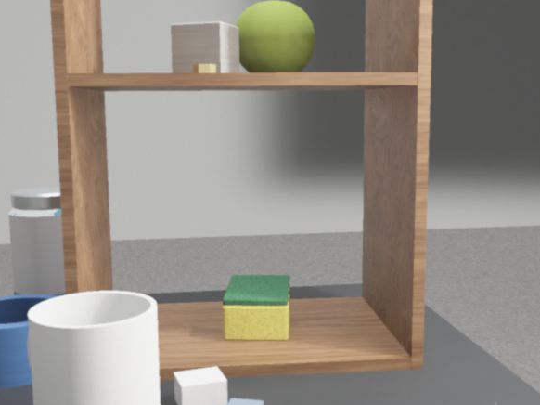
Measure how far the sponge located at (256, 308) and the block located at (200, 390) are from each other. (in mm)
127
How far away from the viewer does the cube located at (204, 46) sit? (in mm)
586
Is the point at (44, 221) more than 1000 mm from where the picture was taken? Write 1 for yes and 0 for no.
0
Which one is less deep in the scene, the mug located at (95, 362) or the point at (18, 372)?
mug located at (95, 362)
